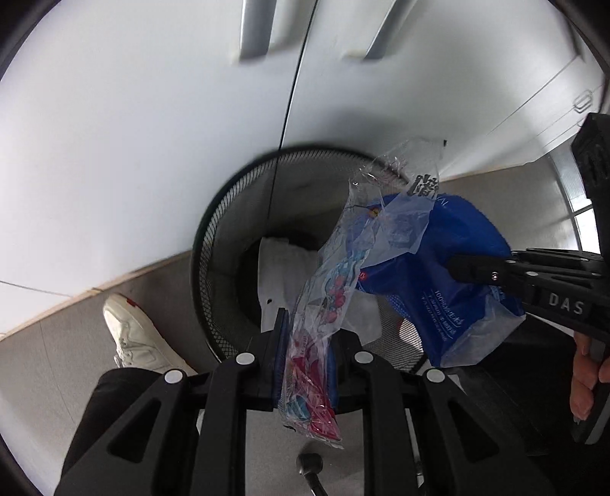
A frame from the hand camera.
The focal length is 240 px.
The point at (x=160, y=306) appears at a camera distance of 36.8 centimeters.
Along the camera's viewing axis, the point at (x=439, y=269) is 12.9 centimeters out.
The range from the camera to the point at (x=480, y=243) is 11.2 centimeters.
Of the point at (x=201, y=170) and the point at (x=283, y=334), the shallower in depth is the point at (x=283, y=334).
